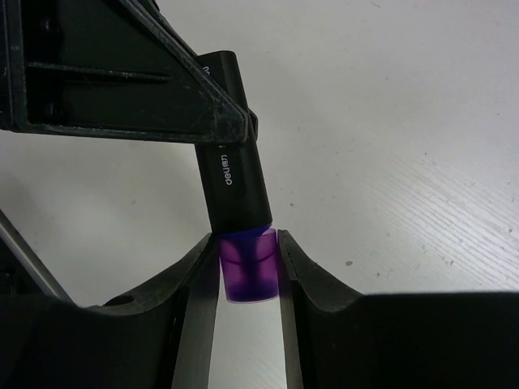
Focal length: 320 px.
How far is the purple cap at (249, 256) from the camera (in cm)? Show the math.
True span ≈ 3.1 cm
Endpoints: (246, 231), (255, 301)
Apparent span = sqrt((255 - 246)^2 + (301 - 231)^2) = 71 px
Depth = focal length * true span / apparent span = 320 * 3.1 / 71 = 14.0 cm
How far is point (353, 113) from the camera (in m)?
0.296
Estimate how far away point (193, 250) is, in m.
0.117
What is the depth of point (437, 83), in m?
0.284
